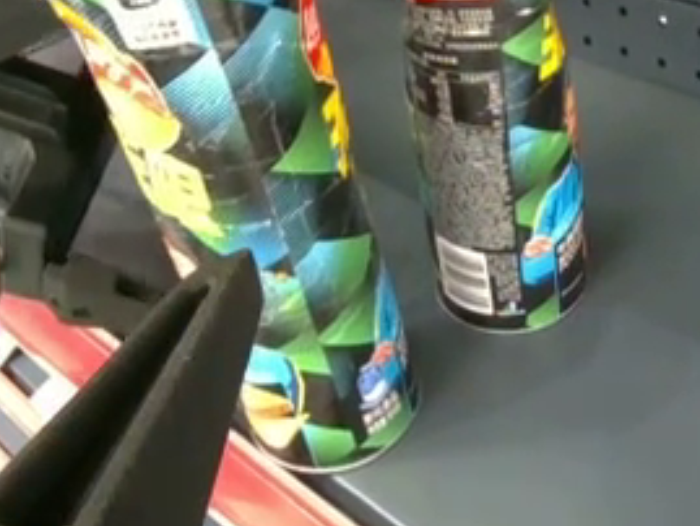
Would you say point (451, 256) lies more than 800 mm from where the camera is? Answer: no
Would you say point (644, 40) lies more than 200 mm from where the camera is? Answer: yes
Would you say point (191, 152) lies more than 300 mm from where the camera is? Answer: no
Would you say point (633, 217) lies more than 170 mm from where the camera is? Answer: yes
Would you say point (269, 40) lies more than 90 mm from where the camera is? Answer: yes
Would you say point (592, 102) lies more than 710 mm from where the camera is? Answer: no
